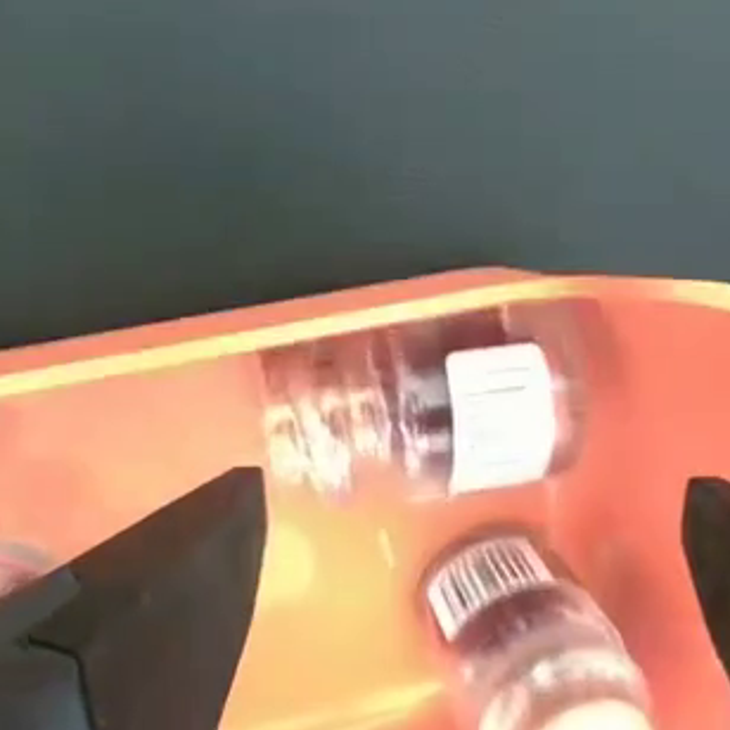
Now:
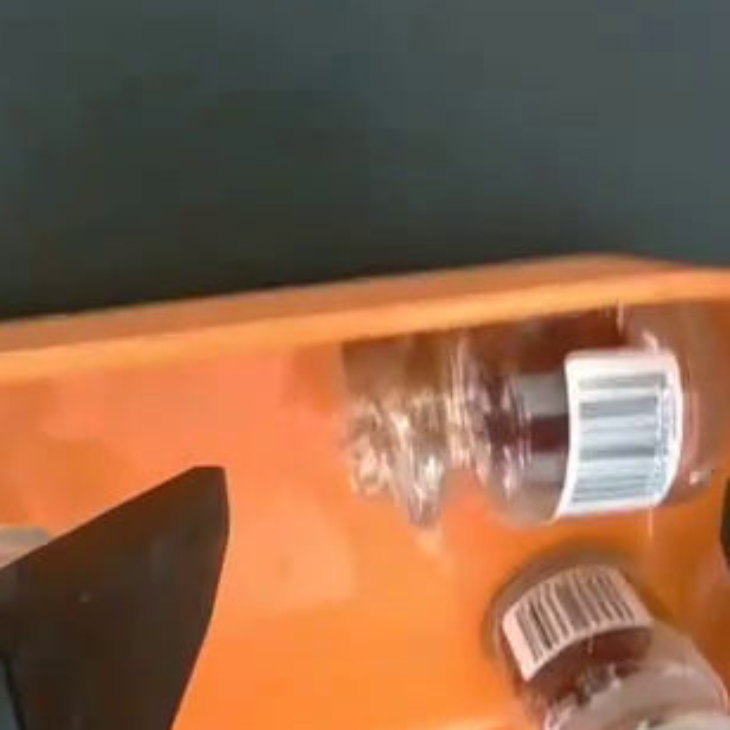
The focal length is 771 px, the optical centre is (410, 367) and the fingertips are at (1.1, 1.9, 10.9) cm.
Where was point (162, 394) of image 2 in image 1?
[109, 408]
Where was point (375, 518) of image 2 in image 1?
[302, 504]
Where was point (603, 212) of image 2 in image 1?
[489, 228]
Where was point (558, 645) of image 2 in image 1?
[473, 606]
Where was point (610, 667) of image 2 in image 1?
[519, 620]
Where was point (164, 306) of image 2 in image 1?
[108, 331]
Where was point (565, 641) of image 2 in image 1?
[479, 601]
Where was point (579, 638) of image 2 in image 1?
[492, 599]
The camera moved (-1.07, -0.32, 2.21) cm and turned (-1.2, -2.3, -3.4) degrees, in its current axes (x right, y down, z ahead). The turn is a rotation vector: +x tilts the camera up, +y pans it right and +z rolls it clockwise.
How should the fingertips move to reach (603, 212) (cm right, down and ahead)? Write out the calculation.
Match in image 1: (489, 228)
Lens distortion: small
With the camera's turn undone = (489, 228) rotated by (1.2, 2.3, 3.4) degrees = (529, 216)
Shift in x = 529 − 603 = -74 px
Pixels from centre = 529 − 410 = 119 px
Depth = (focal length × move right − pixels from centre × move ahead) / shift = (771 × (-1.07) − 119 × 2.21) / (-74) = (-824.97 − 262.99) / (-74) = -1087.96 / (-74) = 14.7 cm
Right of the camera = (x − centre x) × depth / focal length = (603 − 410) × 14.7 / 771 = 3.7 cm
Down from the camera = (y − centre y) × depth / focal length = (212 − 367) × 14.7 / 771 = -3.0 cm
Offset = (right, down, depth) − fingertips = (3.7, -3.0, 14.7) − (1.1, 1.9, 10.9) = (2.6, -4.9, 3.8) cm
Between the fingers? no
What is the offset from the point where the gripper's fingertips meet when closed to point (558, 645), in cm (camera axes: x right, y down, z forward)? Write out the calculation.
Match in image 1: (473, 606)
Lens distortion: small
With the camera's turn undone = (473, 606) rotated by (1.2, 2.3, 3.4) degrees = (490, 593)
Shift in x = 490 − 558 = -68 px
Pixels from centre = 490 − 410 = 80 px
Depth = (focal length × move right − pixels from centre × move ahead) / shift = (771 × (-1.07) − 80 × 2.21) / (-68) = (-824.97 − 176.8) / (-68) = -1001.77 / (-68) = 14.7 cm
Right of the camera = (x − centre x) × depth / focal length = (558 − 410) × 14.7 / 771 = 2.8 cm
Down from the camera = (y − centre y) × depth / focal length = (645 − 367) × 14.7 / 771 = 5.3 cm
Offset = (right, down, depth) − fingertips = (2.8, 5.3, 14.7) − (1.1, 1.9, 10.9) = (1.7, 3.4, 3.8) cm
Between the fingers? no
